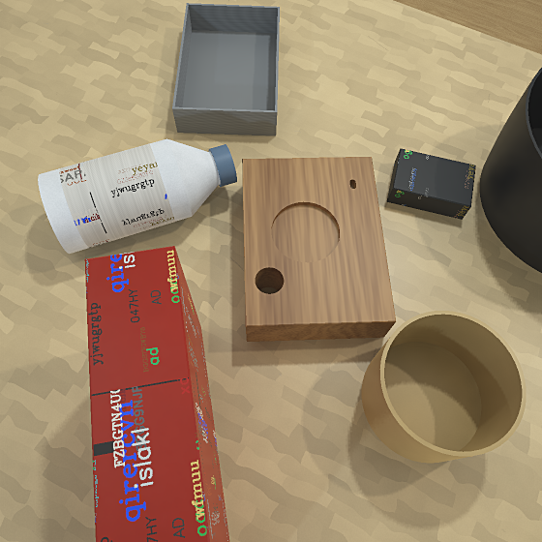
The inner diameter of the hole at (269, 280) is 2.0 cm.
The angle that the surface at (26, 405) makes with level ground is 0 deg.
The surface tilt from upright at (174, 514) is 90 deg.
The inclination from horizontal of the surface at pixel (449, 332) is 90 deg.
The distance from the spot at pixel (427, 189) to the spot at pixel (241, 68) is 20.9 cm.
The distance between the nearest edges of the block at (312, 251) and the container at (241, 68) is 5.0 cm.
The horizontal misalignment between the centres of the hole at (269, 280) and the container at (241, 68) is 22.0 cm.
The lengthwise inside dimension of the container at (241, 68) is 12.1 cm.
